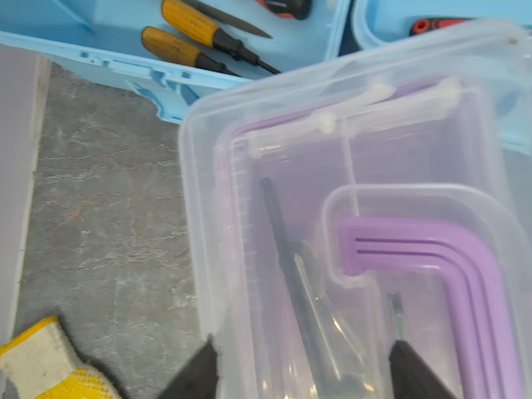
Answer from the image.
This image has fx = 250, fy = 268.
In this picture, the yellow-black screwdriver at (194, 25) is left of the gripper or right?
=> left
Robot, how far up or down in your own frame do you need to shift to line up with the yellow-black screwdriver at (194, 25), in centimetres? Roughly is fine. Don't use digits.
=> up thirteen centimetres
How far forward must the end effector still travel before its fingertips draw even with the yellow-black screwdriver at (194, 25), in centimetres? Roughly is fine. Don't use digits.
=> twenty-two centimetres
